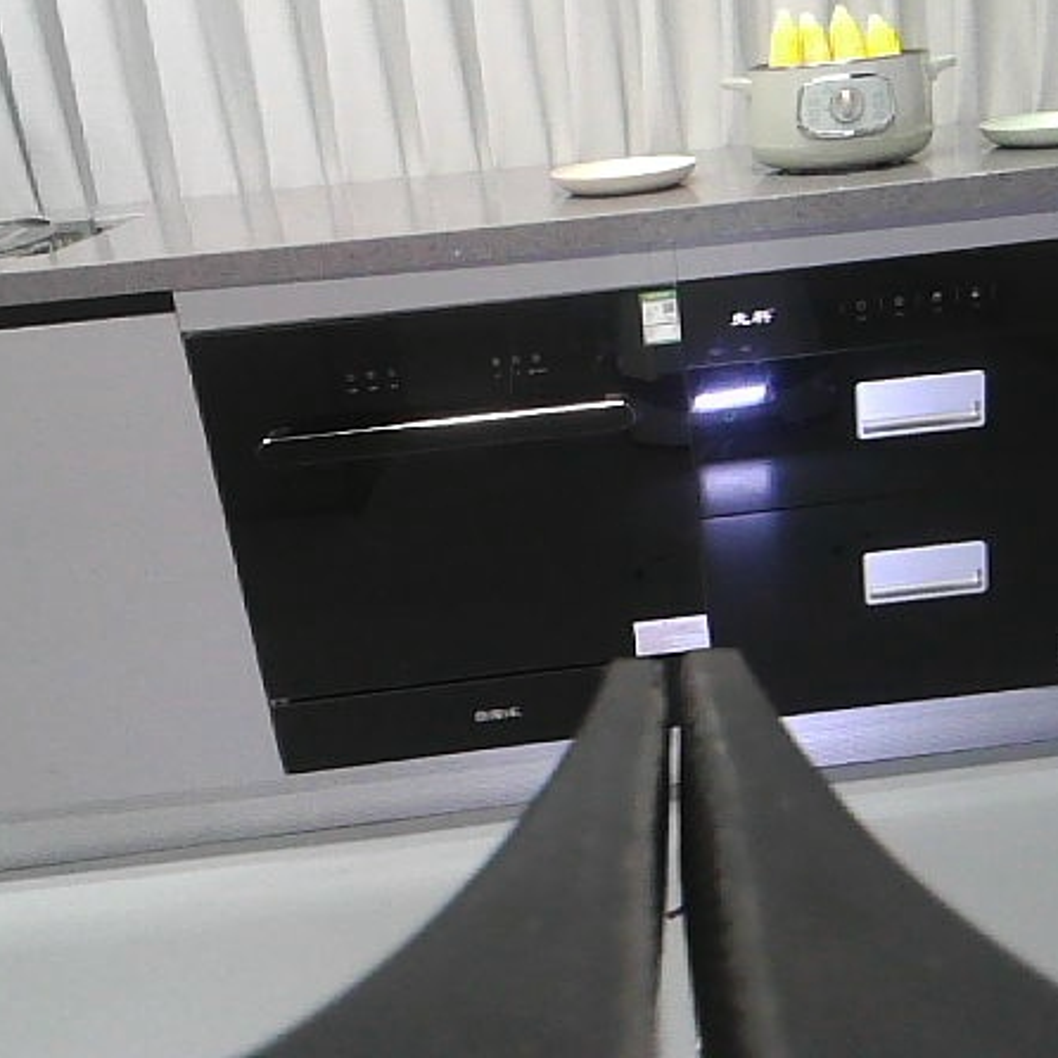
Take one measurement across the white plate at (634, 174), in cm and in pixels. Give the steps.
Actual size: about 17.6 cm
Endpoints: (554, 181), (691, 170)
Size in the image = sqrt((691 - 554)^2 + (181 - 170)^2) = 137 px
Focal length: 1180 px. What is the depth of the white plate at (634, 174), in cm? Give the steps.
Depth = focal length * actual size / size in the image = 1180 * 17.6 / 137 = 151.6 cm
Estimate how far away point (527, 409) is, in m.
1.446
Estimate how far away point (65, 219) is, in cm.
182.0
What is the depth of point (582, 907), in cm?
7.4
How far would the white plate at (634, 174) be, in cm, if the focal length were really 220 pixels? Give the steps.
Depth = focal length * actual size / size in the image = 220 * 17.6 / 137 = 28.3 cm
